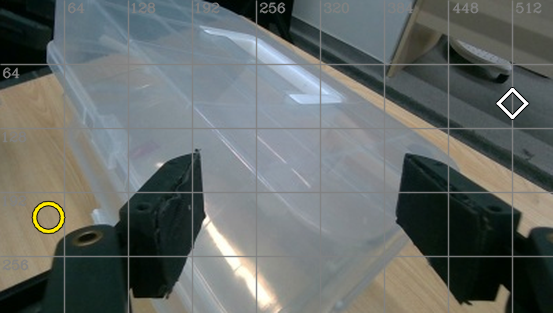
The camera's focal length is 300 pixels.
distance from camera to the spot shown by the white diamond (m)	1.51
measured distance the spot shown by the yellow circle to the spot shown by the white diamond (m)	1.91
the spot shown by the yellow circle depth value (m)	0.35
